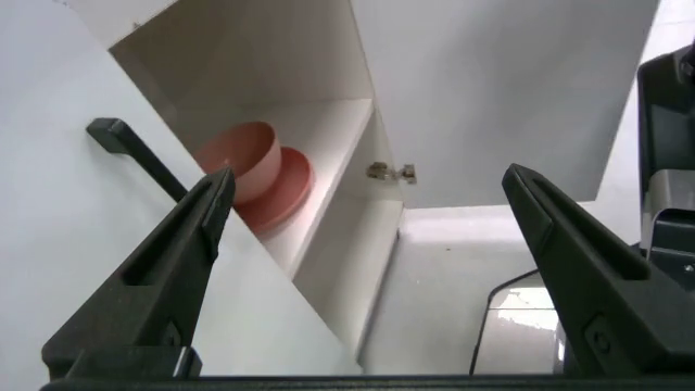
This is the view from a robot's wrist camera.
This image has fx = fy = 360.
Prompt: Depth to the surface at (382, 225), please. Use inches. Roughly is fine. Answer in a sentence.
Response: The camera sees the surface at (382, 225) at a depth of 32 in.

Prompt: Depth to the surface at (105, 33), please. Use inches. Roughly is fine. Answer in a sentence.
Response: The camera sees the surface at (105, 33) at a depth of 8 in.

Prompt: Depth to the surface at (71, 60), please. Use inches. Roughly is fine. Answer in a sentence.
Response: The camera sees the surface at (71, 60) at a depth of 7 in.

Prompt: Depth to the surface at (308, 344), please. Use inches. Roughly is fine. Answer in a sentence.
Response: The camera sees the surface at (308, 344) at a depth of 17 in.

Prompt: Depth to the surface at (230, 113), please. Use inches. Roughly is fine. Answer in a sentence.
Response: The camera sees the surface at (230, 113) at a depth of 29 in.

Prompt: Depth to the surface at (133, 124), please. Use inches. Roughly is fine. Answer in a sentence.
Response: The camera sees the surface at (133, 124) at a depth of 8 in.

